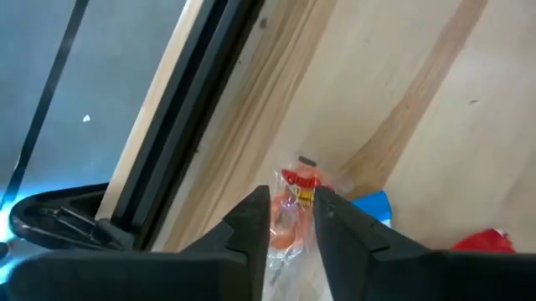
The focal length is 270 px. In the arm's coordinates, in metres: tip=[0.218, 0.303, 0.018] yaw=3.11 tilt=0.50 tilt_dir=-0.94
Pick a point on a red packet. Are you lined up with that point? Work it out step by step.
Red packet: pixel (486, 243)
Going straight down, the gripper lands at: (306, 193)
Error right in the image ≈ 0.076 m
Error up in the image ≈ -0.019 m
Image right, in the arm's axes = (cos(yaw), sin(yaw)) = (cos(3.11), sin(3.11)) = (-1.000, 0.032)
Image up, in the arm's axes = (-sin(yaw), cos(yaw)) = (-0.032, -1.000)
Move = error right * image right + error up * image up = 0.076 * (-1.000, 0.032) + (-0.019) * (-0.032, -1.000) = (-0.075, 0.021) m
Goal = tip + move = (0.218, 0.303) + (-0.075, 0.021) = (0.143, 0.324) m
Length of the move = sqrt((-0.075)^2 + 0.021^2) = 0.078 m
Lined up (within 0.02 m)? 0.078 >= 0.02, so no
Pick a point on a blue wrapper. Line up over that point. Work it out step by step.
Blue wrapper: pixel (373, 206)
Going straight down, the gripper lands at: (306, 193)
Error right in the image ≈ 0.031 m
Error up in the image ≈ -0.004 m
Image right, in the arm's axes = (cos(yaw), sin(yaw)) = (cos(3.11), sin(3.11)) = (-1.000, 0.032)
Image up, in the arm's axes = (-sin(yaw), cos(yaw)) = (-0.032, -1.000)
Move = error right * image right + error up * image up = 0.031 * (-1.000, 0.032) + (-0.004) * (-0.032, -1.000) = (-0.031, 0.005) m
Goal = tip + move = (0.218, 0.303) + (-0.031, 0.005) = (0.187, 0.308) m
Length of the move = sqrt((-0.031)^2 + 0.005^2) = 0.031 m
Lined up to begin with (within 0.02 m)? 0.031 >= 0.02, so no
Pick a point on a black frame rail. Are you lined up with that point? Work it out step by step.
Black frame rail: pixel (181, 125)
Going straight down, the gripper lands at: (306, 193)
Error right in the image ≈ -0.061 m
Error up in the image ≈ 0.034 m
Image right, in the arm's axes = (cos(yaw), sin(yaw)) = (cos(3.11), sin(3.11)) = (-1.000, 0.032)
Image up, in the arm's axes = (-sin(yaw), cos(yaw)) = (-0.032, -1.000)
Move = error right * image right + error up * image up = -0.061 * (-1.000, 0.032) + 0.034 * (-0.032, -1.000) = (0.060, -0.036) m
Goal = tip + move = (0.218, 0.303) + (0.060, -0.036) = (0.278, 0.267) m
Length of the move = sqrt(0.060^2 + (-0.036)^2) = 0.070 m
Lined up (within 0.02 m)? 0.070 >= 0.02, so no
